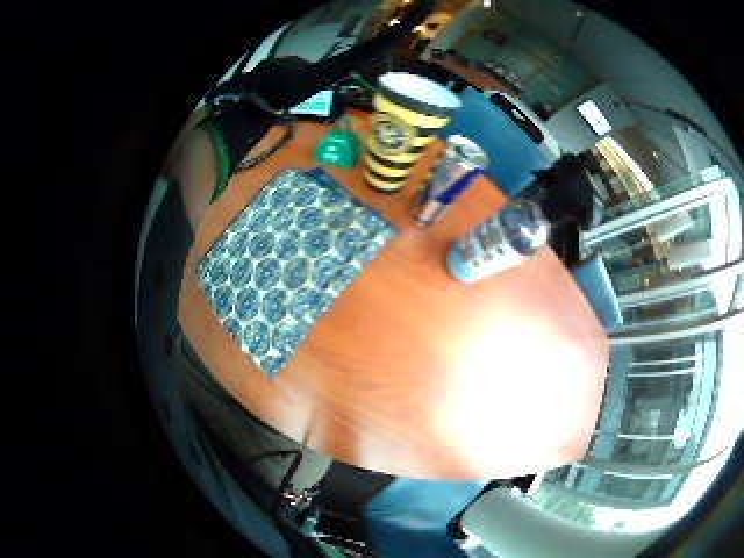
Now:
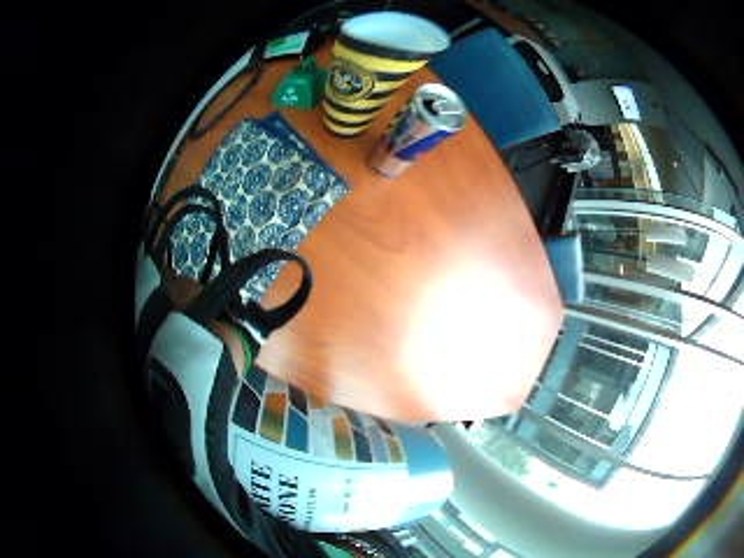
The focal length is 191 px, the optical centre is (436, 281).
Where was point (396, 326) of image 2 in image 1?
[455, 372]
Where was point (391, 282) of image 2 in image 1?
[446, 325]
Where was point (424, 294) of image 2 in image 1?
[479, 335]
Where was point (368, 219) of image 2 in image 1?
[416, 264]
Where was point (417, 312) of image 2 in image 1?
[474, 355]
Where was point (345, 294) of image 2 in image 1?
[399, 338]
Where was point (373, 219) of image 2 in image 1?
[421, 264]
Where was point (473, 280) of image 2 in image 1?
[522, 317]
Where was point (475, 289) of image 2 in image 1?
[525, 327]
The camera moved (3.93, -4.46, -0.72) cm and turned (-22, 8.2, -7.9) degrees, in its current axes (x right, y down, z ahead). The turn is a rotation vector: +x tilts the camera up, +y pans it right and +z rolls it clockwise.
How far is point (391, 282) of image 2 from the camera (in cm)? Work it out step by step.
Same point in image 1: (446, 325)
Lens distortion: small
Without the rotation = (446, 325) rotated by (22, -8.2, 7.9) degrees = (417, 250)
Parallax in y = 250 − 282 = -32 px
Pixels from centre = 250 − 281 = -31 px
Depth = (focal length × move down − pixels from centre × move ahead) ÷ parallax = (191 × (-4.46) − (-31) × (-0.72)) ÷ (-32) = (-851.86 − 22.32) ÷ (-32) = -874.18 ÷ (-32) = 27.3 cm
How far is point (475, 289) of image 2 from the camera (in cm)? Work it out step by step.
Same point in image 1: (525, 327)
Lens distortion: too large to triangulate
Estimated depth ≈ 37.4 cm
